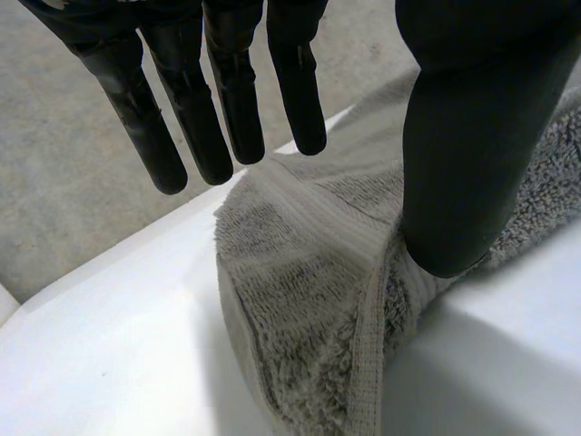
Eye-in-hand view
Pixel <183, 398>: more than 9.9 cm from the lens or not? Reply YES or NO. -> YES
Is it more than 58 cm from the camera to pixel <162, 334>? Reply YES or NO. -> NO
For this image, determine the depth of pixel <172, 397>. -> roughly 19.6 cm
